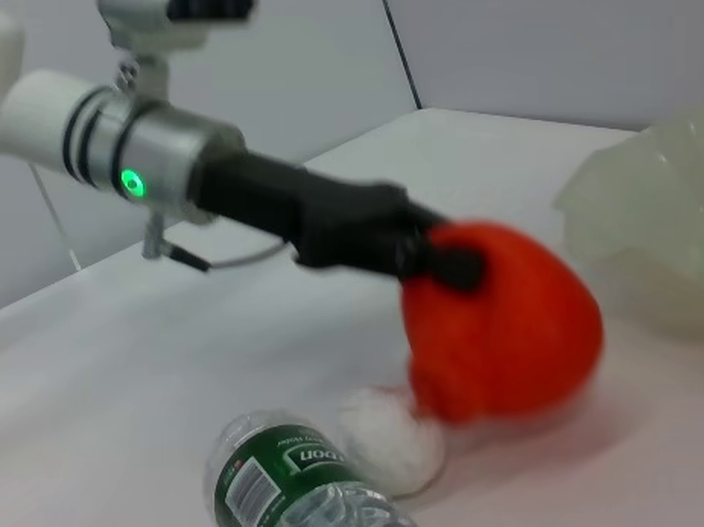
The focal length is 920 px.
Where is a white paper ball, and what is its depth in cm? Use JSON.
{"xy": [397, 450], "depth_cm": 41.3}
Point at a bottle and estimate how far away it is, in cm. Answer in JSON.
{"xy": [275, 473], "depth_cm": 36.3}
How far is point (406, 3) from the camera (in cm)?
94.3
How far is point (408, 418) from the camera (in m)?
0.418
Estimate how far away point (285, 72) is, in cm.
95.3
